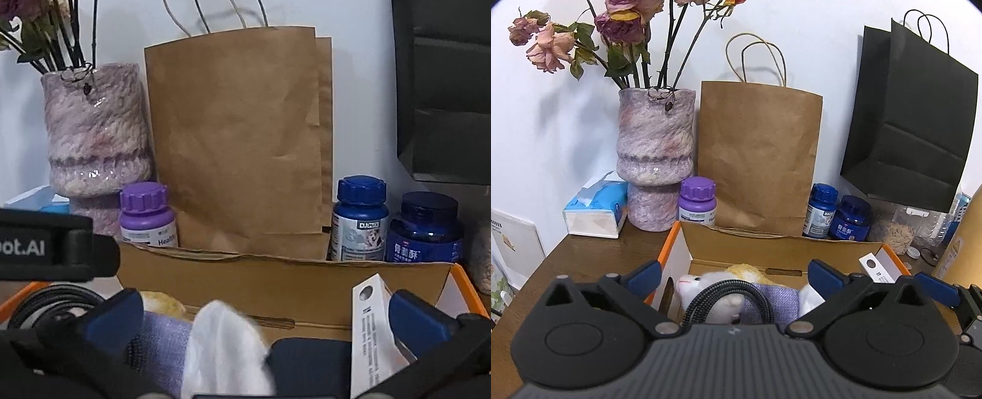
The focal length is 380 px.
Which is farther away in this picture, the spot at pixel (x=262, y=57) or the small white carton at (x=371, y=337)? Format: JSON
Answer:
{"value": "spot at pixel (x=262, y=57)"}
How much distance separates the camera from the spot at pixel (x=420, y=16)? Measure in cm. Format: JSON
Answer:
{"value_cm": 26.9}
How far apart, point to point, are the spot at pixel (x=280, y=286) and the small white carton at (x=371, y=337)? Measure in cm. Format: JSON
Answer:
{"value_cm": 14.4}
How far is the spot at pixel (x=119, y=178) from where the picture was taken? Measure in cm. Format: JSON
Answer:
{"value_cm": 40.5}
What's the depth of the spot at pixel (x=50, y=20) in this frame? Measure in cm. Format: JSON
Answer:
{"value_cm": 33.0}
